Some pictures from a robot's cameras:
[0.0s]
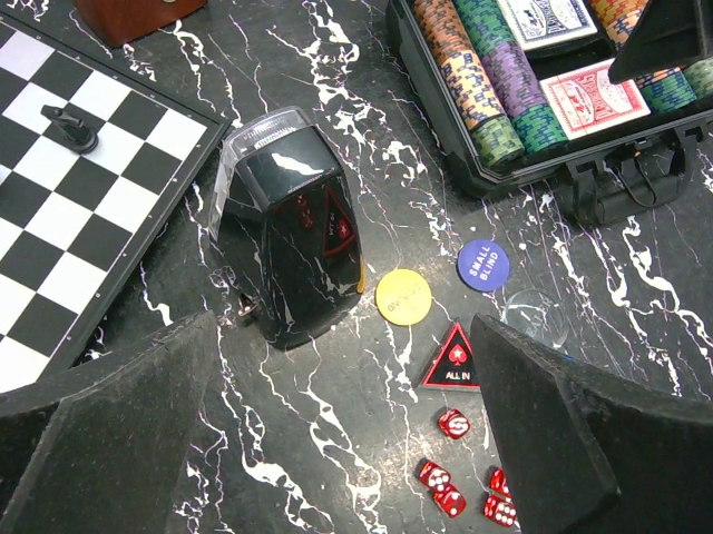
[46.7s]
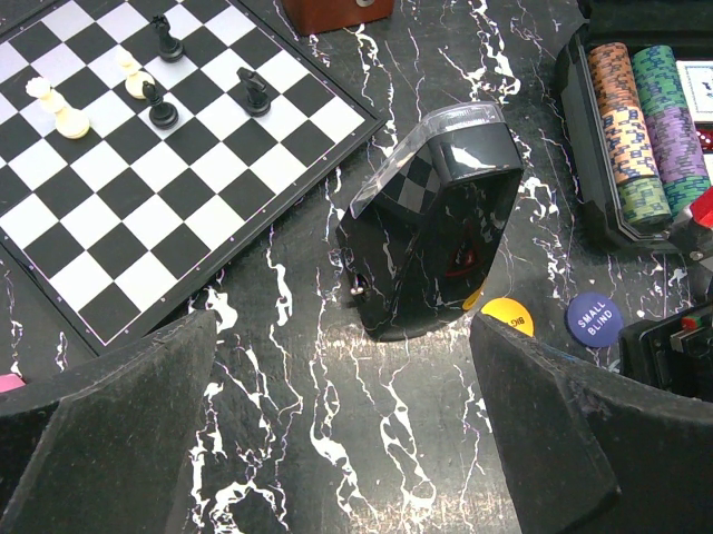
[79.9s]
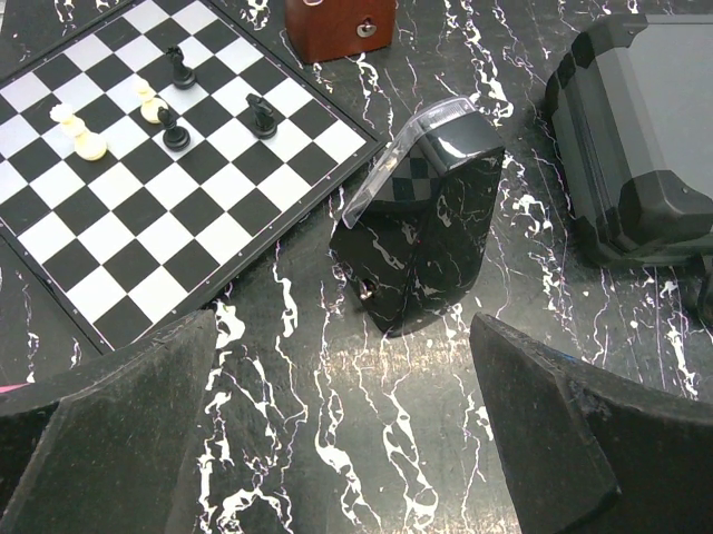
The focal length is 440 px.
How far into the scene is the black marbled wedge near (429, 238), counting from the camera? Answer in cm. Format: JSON {"result_cm": 25.6}
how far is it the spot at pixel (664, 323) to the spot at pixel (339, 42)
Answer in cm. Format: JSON {"result_cm": 41.7}
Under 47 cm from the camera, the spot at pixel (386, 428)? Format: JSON {"result": true}
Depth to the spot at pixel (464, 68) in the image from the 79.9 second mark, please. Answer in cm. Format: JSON {"result_cm": 47.5}
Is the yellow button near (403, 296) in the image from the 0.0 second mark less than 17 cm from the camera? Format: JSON {"result": false}
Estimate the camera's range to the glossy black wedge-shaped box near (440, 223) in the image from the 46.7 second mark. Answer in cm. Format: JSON {"result_cm": 21.1}
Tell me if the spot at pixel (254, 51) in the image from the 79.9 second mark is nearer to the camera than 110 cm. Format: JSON {"result": true}
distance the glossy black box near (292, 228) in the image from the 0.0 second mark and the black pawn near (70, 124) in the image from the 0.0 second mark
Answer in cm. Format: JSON {"result_cm": 23.4}
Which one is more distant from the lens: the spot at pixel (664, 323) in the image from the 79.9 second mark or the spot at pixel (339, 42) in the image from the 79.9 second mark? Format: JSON {"result": "spot at pixel (339, 42) in the image from the 79.9 second mark"}
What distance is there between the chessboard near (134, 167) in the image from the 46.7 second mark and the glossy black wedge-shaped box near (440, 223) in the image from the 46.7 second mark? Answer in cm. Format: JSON {"result_cm": 28.2}
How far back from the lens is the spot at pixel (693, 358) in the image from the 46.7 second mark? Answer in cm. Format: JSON {"result_cm": 23.6}
